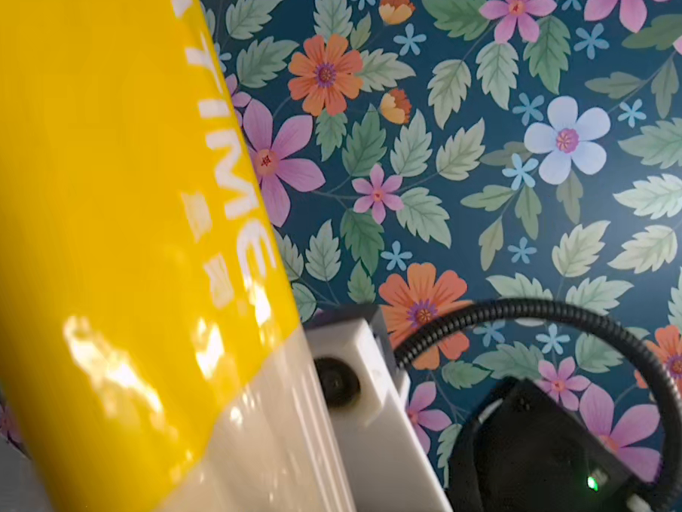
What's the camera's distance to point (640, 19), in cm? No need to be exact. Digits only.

61

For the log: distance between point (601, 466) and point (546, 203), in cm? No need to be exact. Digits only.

41

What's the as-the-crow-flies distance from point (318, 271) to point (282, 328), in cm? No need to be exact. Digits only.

52

